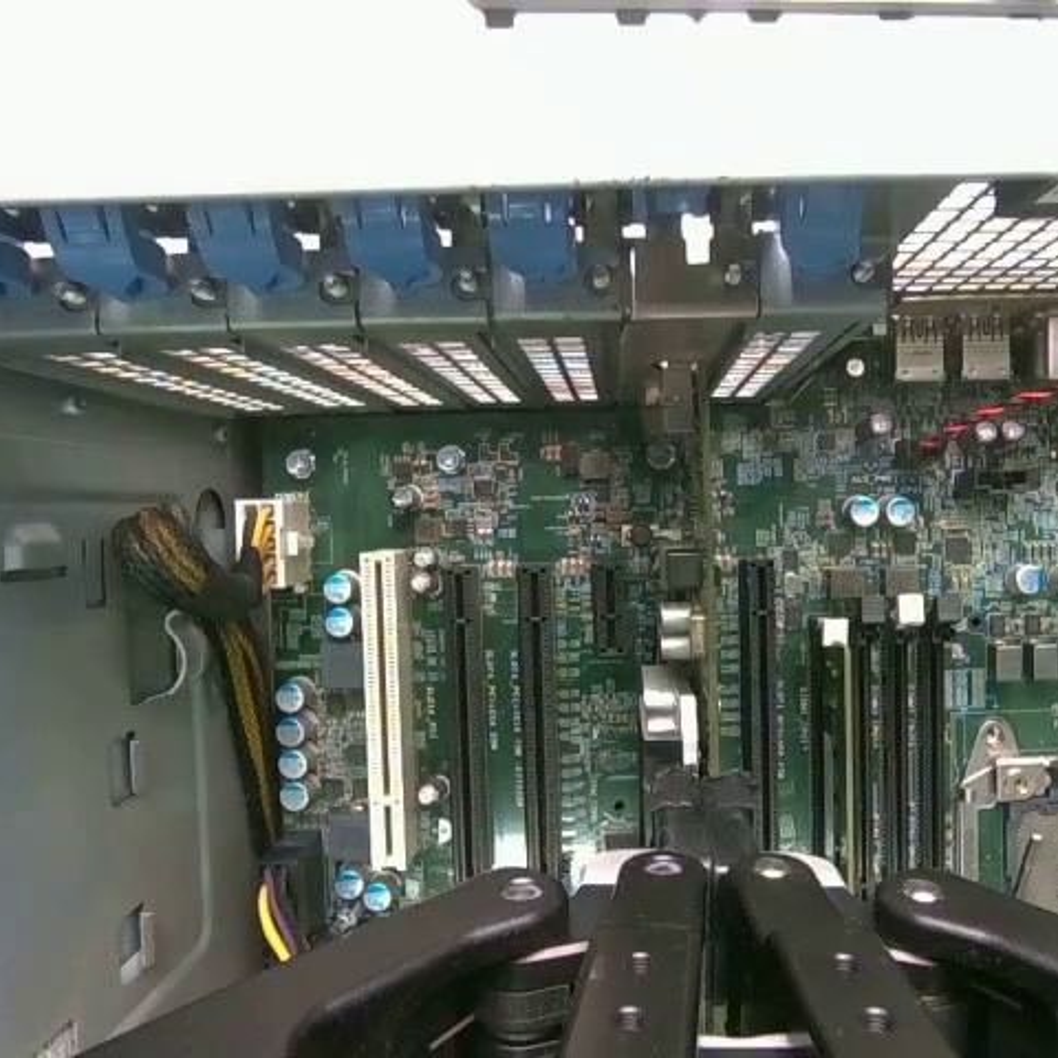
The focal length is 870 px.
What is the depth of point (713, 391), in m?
0.213
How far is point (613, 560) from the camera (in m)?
0.242
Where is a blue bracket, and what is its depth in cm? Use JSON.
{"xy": [245, 243], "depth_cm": 12.0}
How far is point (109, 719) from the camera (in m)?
0.178
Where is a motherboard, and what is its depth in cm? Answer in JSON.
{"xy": [1010, 655], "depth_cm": 23.8}
